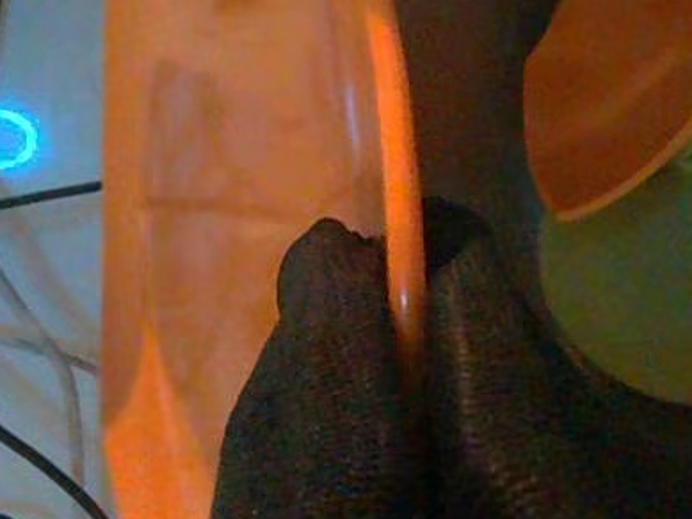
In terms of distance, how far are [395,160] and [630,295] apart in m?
0.316

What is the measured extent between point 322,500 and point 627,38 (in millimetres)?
359

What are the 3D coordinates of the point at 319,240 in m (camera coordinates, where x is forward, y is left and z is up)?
(0.084, 0.003, 0.002)

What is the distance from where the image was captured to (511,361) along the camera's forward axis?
6.7 centimetres

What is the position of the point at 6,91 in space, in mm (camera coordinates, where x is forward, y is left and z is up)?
(441, 216, 106)

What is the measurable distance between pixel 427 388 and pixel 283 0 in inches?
4.05

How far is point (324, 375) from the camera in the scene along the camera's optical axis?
2.63 inches

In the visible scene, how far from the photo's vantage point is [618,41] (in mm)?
364

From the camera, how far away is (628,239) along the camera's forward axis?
0.369 metres

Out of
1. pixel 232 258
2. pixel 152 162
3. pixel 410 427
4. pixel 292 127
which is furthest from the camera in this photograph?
pixel 152 162

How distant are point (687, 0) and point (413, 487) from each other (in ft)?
1.080

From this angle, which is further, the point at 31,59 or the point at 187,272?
the point at 31,59

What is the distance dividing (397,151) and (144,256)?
177mm

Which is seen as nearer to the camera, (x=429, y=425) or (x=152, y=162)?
(x=429, y=425)

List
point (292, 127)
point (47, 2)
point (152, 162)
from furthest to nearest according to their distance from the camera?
point (47, 2) > point (152, 162) > point (292, 127)

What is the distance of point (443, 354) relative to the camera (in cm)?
7.0

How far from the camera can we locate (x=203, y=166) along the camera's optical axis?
0.197 metres

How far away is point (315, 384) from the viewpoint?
0.217 feet

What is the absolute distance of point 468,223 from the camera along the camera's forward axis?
0.273 feet

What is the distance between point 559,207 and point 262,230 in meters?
0.190

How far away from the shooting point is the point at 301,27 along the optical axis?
14.2 centimetres

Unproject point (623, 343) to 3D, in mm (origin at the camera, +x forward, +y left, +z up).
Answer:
(365, -138, -42)
